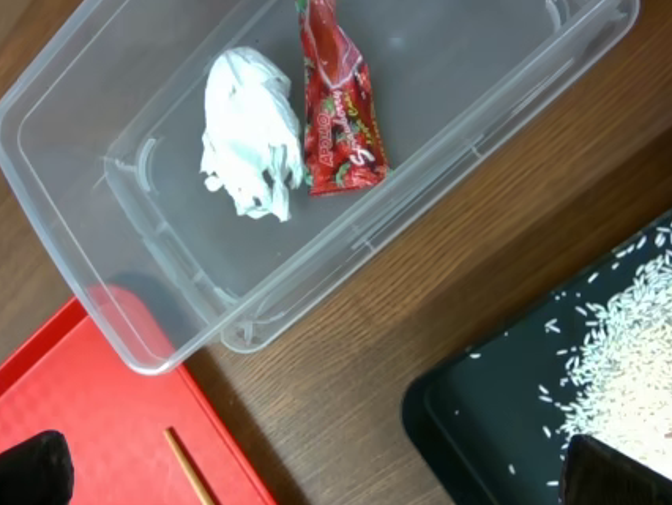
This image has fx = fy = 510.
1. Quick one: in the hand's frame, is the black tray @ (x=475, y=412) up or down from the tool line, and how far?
Down: 133 mm.
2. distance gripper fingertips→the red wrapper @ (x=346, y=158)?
240 mm.
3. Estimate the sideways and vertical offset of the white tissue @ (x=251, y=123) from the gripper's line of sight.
Left: 42 mm / up: 22 mm.
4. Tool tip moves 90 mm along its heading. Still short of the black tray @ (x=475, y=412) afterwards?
Yep.
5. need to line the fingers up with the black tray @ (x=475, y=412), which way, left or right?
Right.
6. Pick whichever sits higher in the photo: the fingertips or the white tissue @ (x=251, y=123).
The white tissue @ (x=251, y=123).
